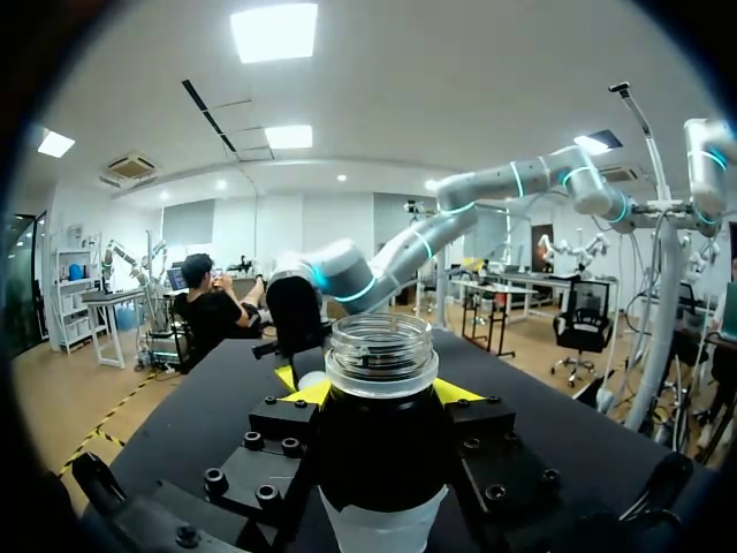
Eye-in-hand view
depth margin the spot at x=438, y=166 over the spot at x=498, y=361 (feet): 8
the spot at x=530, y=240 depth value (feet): 15
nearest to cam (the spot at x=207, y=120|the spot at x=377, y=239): spot at x=207, y=120
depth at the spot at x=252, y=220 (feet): 12
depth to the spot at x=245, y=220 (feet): 12
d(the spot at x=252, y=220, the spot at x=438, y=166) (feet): 10
